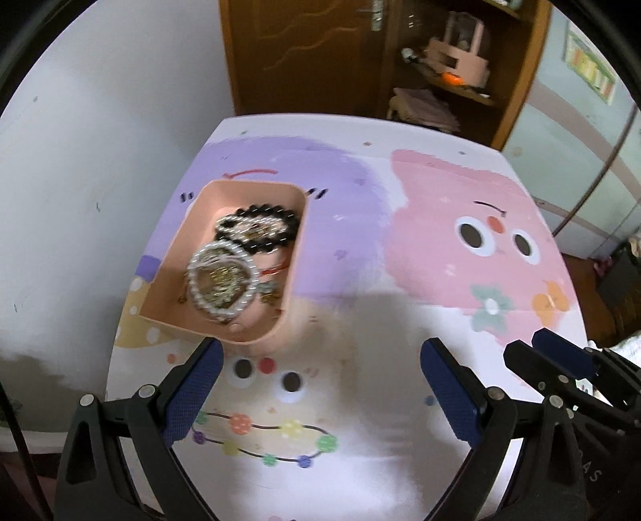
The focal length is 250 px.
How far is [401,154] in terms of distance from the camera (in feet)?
1.235

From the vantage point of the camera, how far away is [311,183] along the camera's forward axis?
32.5cm

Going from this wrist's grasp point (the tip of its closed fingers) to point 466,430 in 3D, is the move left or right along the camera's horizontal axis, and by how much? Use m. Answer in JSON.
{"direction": "right", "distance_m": 0.050}

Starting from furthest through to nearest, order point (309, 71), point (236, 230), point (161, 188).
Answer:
point (309, 71) > point (161, 188) > point (236, 230)

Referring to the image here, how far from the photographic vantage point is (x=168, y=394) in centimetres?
6.5

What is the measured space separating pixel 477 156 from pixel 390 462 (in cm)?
56.2

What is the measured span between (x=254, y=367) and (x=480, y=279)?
0.271 m

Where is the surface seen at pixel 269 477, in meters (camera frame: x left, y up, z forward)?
(0.043, -0.176, 0.154)

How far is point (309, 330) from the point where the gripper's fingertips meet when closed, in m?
0.096

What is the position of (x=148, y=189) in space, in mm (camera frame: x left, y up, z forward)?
(614, 296, 699)

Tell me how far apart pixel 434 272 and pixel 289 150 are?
291mm

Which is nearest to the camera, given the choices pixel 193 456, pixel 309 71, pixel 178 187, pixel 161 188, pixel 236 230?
pixel 193 456

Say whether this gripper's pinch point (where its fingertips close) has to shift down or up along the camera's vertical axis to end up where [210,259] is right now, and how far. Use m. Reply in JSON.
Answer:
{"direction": "up", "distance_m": 0.047}

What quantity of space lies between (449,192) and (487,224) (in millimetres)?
79

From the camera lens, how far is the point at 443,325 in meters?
0.228

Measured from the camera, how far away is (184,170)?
2.986 ft

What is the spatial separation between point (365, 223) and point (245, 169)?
0.201 m

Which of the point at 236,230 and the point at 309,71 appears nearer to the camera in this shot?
the point at 236,230

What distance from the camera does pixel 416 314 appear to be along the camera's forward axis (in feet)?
0.767

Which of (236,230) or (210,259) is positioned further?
(236,230)

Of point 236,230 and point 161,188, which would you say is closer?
point 236,230

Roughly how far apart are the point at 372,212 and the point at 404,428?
0.247m

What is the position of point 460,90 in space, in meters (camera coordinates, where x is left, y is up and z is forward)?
(-0.497, 0.638, 0.585)

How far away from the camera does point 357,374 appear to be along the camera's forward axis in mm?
204

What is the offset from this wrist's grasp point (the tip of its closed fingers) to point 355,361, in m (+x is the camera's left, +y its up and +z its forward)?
(-0.033, -0.046, 0.080)

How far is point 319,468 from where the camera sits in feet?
0.527

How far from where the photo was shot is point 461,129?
0.881 m
